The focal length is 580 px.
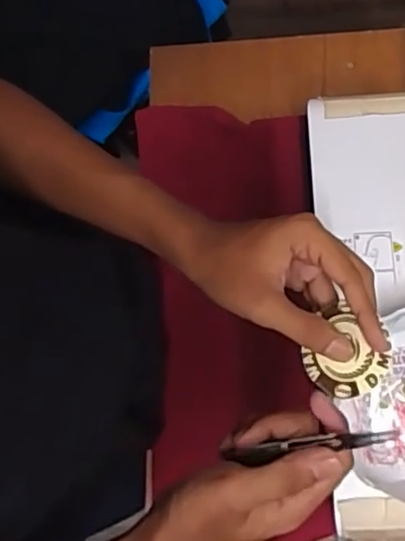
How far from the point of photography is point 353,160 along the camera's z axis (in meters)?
0.573

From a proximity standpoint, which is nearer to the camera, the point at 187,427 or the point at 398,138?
the point at 398,138

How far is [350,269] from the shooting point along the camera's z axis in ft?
1.284

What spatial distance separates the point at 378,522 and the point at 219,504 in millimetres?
221

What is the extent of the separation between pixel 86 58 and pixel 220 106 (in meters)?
0.330

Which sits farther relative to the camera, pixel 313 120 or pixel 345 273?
pixel 313 120

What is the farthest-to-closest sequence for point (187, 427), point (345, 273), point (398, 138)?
point (187, 427)
point (398, 138)
point (345, 273)

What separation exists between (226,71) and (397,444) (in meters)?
0.485

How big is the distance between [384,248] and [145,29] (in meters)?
0.606

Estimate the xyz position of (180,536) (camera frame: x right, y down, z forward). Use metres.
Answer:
(-0.010, 0.152, 0.406)

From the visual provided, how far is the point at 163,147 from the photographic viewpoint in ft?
2.435

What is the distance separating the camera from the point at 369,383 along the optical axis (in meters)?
0.389

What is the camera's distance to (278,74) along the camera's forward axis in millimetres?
739

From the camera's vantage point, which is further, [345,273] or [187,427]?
[187,427]

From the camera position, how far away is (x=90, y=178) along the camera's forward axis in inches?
17.05

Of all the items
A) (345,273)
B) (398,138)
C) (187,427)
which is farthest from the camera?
(187,427)

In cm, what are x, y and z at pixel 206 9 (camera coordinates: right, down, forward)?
(0.2, -44.4, 93.3)

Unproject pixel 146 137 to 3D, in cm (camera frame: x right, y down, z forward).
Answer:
(-7.3, -17.5, 75.4)

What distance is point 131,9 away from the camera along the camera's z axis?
3.032 ft

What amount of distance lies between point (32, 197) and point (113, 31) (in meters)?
0.589

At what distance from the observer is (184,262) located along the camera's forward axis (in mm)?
414

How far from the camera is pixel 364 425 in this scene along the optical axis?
0.542m

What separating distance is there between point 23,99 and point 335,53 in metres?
0.451
